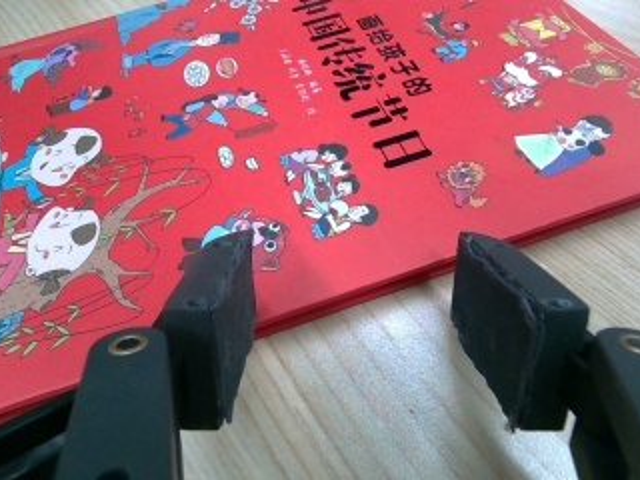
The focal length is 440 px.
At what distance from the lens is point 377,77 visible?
0.16 m

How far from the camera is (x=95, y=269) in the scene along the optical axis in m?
0.12

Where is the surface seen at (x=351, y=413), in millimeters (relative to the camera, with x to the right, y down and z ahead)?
(7, 41, 104)

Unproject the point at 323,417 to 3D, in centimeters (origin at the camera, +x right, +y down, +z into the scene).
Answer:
(0.1, 4.3, 10.4)

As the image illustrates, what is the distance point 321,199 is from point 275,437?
0.07 meters

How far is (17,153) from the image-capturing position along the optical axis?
155 mm

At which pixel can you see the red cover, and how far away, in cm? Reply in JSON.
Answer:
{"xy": [297, 129], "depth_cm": 14.5}

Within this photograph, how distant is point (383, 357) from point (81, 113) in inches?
5.61

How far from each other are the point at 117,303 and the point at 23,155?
80mm

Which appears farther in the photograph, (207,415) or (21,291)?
(21,291)

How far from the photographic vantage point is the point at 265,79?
16.2cm

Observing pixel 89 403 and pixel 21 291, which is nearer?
pixel 89 403

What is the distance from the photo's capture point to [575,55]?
0.499ft

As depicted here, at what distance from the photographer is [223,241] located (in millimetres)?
92

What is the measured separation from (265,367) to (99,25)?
0.599 ft

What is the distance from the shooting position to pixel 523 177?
0.13 m

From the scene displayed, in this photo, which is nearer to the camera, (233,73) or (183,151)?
(183,151)

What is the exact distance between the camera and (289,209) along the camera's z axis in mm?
127
